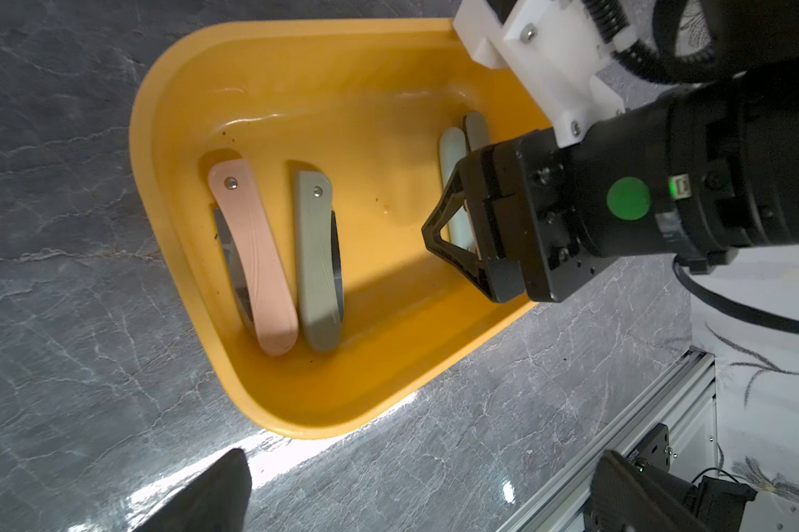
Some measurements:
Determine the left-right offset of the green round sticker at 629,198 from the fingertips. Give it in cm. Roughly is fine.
right 8

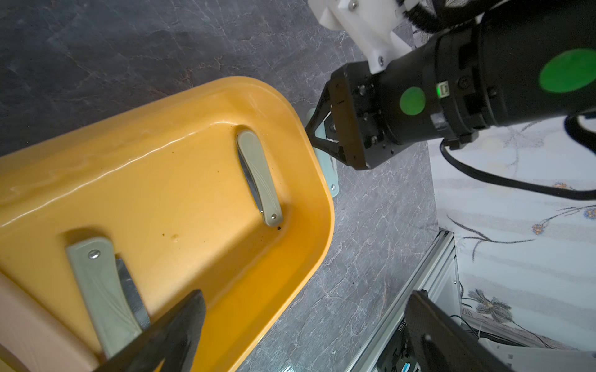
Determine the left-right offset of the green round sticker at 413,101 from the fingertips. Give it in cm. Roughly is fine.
right 7

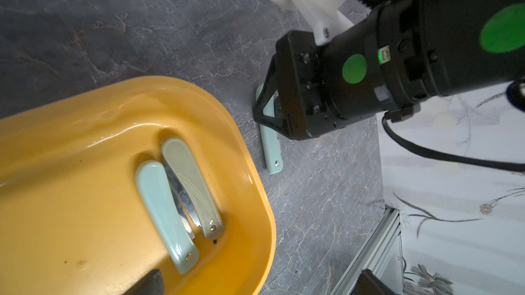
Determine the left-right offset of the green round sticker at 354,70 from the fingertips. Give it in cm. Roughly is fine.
right 6

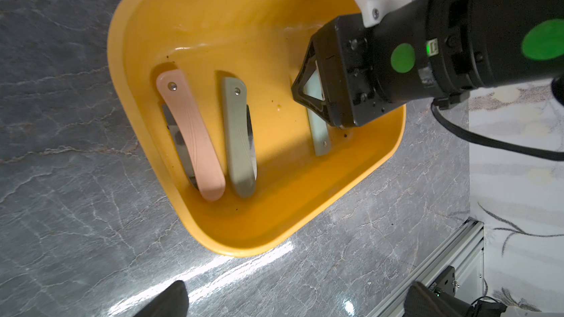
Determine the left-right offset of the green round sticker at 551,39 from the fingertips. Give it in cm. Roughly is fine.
right 10

